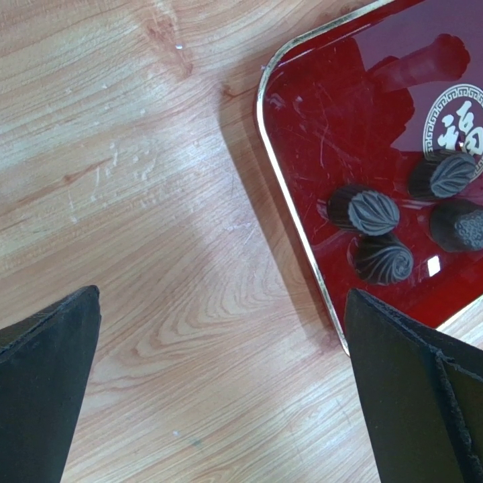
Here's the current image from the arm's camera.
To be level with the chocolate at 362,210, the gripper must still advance 0.065 m.
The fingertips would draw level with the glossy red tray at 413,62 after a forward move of 0.131 m.
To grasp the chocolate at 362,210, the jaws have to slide right.
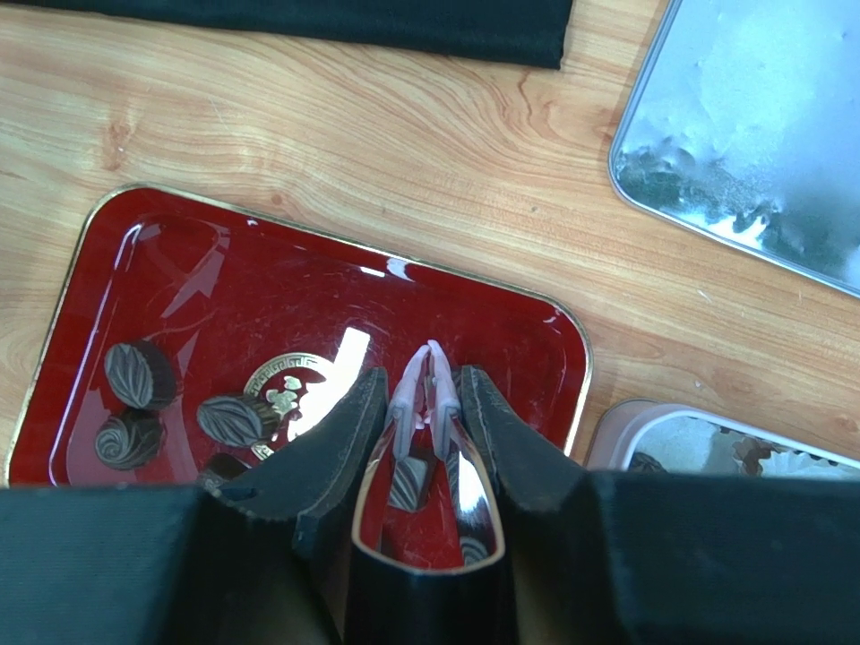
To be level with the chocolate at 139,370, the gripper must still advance 0.067 m.
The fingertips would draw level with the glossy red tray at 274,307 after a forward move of 0.097 m.
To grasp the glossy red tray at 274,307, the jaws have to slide left.
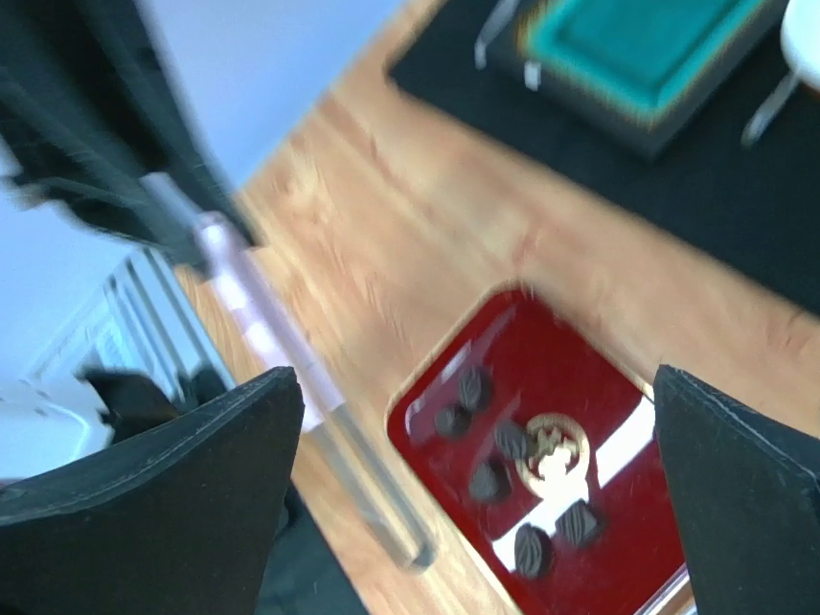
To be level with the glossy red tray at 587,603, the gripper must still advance 0.027 m.
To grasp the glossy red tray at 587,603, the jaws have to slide right.
